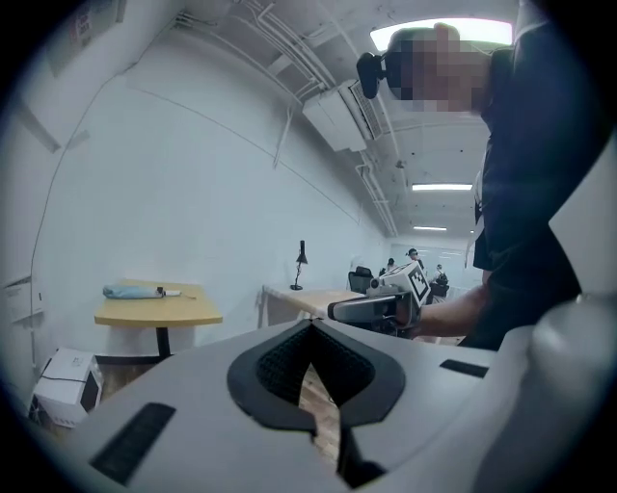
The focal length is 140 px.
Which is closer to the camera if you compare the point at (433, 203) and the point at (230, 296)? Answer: the point at (230, 296)
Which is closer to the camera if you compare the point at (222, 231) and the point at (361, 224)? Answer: the point at (222, 231)
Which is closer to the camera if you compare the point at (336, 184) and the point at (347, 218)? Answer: the point at (336, 184)
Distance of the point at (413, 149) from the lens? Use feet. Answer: ~7.7 ft
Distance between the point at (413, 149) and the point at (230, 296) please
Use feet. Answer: ~13.3 ft
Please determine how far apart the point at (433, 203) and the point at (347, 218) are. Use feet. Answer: ~13.3 ft
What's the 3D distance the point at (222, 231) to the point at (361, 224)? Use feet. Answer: ~10.9 ft
